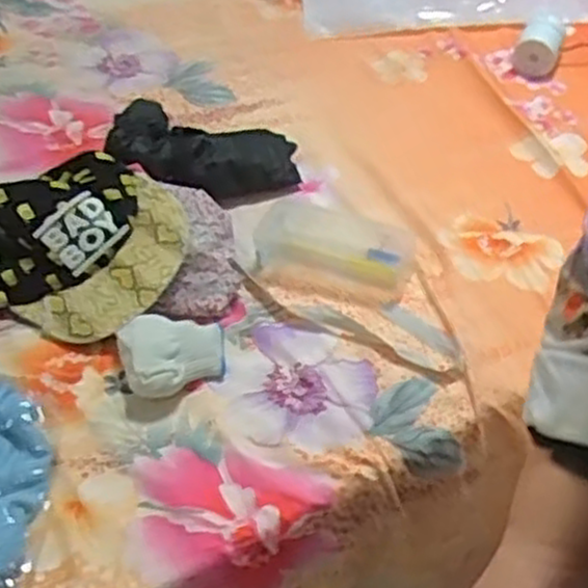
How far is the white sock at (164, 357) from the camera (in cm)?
80.2
